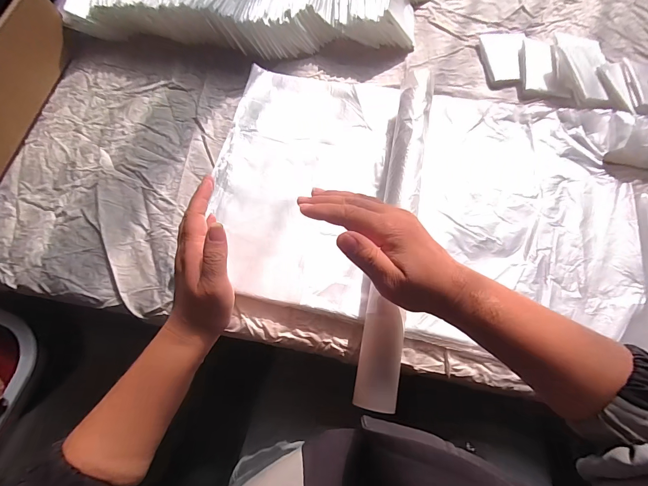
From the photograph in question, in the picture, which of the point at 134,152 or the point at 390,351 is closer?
the point at 390,351

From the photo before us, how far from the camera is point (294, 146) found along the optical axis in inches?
16.81

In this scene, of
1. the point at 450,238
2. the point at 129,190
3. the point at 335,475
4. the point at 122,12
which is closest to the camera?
the point at 335,475

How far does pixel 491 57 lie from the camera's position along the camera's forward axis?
467 millimetres

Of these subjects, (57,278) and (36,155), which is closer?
(57,278)

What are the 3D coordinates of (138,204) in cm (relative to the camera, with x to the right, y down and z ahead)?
(-23.4, -4.9, 41.6)

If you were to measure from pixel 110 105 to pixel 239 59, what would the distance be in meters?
0.20

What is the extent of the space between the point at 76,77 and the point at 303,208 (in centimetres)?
47.0

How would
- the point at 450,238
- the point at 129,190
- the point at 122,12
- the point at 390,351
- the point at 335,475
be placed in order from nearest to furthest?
the point at 335,475, the point at 390,351, the point at 450,238, the point at 129,190, the point at 122,12

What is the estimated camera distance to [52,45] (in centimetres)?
46.4

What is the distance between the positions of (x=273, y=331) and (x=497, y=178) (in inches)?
12.71

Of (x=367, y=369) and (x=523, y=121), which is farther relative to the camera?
(x=523, y=121)

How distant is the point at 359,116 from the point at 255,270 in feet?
0.80

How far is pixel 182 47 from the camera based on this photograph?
19.68 inches

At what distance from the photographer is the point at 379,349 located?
30.8 cm

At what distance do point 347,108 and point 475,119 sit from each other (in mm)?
168

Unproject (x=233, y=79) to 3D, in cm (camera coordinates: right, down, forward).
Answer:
(-13.1, -23.8, 47.9)

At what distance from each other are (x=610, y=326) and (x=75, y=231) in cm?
60.8

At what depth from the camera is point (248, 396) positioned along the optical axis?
0.53 metres

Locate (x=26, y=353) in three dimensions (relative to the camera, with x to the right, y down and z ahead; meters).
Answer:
(-0.385, 0.143, 0.428)

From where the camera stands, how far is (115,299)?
386mm

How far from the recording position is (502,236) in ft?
1.25

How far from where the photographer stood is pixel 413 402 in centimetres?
44.1
